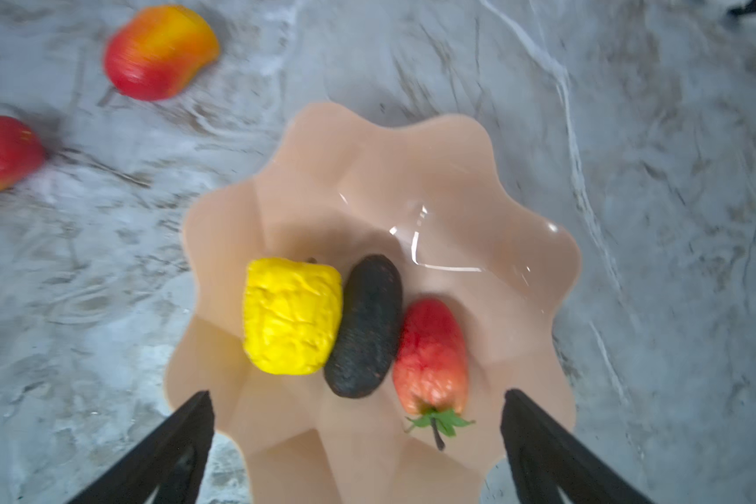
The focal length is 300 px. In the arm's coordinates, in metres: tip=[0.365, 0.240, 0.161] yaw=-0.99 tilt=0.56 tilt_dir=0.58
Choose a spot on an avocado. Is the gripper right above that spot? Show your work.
Avocado: at (363, 352)
Going straight down, the gripper lands at: (355, 337)
Offset right in the image: about 0.005 m
Offset up in the image: about -0.008 m
Image right, in the arm's axes = (cos(yaw), sin(yaw)) = (cos(-0.99), sin(-0.99)) = (0.549, -0.836)
Image up, in the arm's axes = (-sin(yaw), cos(yaw)) = (0.836, 0.549)
Move = offset right * image right + offset up * image up = 0.005 * (0.549, -0.836) + (-0.008) * (0.836, 0.549) = (-0.004, -0.009) m
Goal = tip + move = (0.365, 0.240) + (-0.004, -0.009) = (0.361, 0.231) m
Distance to move = sqrt((-0.004)^2 + (-0.009)^2) = 0.010 m
Lined up (within 0.02 m)? 0.010 < 0.02, so yes
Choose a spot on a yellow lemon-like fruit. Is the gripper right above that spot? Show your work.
Yellow lemon-like fruit: at (293, 292)
Going straight down, the gripper lands at: (355, 337)
Offset right in the image: about -0.034 m
Offset up in the image: about 0.028 m
Image right, in the arm's axes = (cos(yaw), sin(yaw)) = (cos(-0.99), sin(-0.99)) = (0.549, -0.836)
Image up, in the arm's axes = (-sin(yaw), cos(yaw)) = (0.836, 0.549)
Move = offset right * image right + offset up * image up = -0.034 * (0.549, -0.836) + 0.028 * (0.836, 0.549) = (0.005, 0.044) m
Goal = tip + move = (0.365, 0.240) + (0.005, 0.044) = (0.370, 0.284) m
Distance to move = sqrt(0.005^2 + 0.044^2) = 0.044 m
Lined up (within 0.02 m)? 0.044 >= 0.02, so no
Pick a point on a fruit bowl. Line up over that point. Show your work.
Fruit bowl: at (361, 188)
Going straight down, the gripper lands at: (355, 337)
Offset right in the image: about 0.004 m
Offset up in the image: about 0.095 m
Image right, in the arm's axes = (cos(yaw), sin(yaw)) = (cos(-0.99), sin(-0.99)) = (0.549, -0.836)
Image up, in the arm's axes = (-sin(yaw), cos(yaw)) = (0.836, 0.549)
Move = offset right * image right + offset up * image up = 0.004 * (0.549, -0.836) + 0.095 * (0.836, 0.549) = (0.082, 0.049) m
Goal = tip + move = (0.365, 0.240) + (0.082, 0.049) = (0.447, 0.289) m
Distance to move = sqrt(0.082^2 + 0.049^2) = 0.096 m
Lined up already (within 0.02 m)? 0.096 >= 0.02, so no
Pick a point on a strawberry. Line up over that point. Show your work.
Strawberry: at (431, 365)
Going straight down, the gripper lands at: (355, 337)
Offset right in the image: about 0.046 m
Offset up in the image: about -0.015 m
Image right, in the arm's axes = (cos(yaw), sin(yaw)) = (cos(-0.99), sin(-0.99)) = (0.549, -0.836)
Image up, in the arm's axes = (-sin(yaw), cos(yaw)) = (0.836, 0.549)
Move = offset right * image right + offset up * image up = 0.046 * (0.549, -0.836) + (-0.015) * (0.836, 0.549) = (0.013, -0.047) m
Goal = tip + move = (0.365, 0.240) + (0.013, -0.047) = (0.378, 0.193) m
Distance to move = sqrt(0.013^2 + (-0.047)^2) = 0.049 m
Lined up already (within 0.02 m)? 0.049 >= 0.02, so no
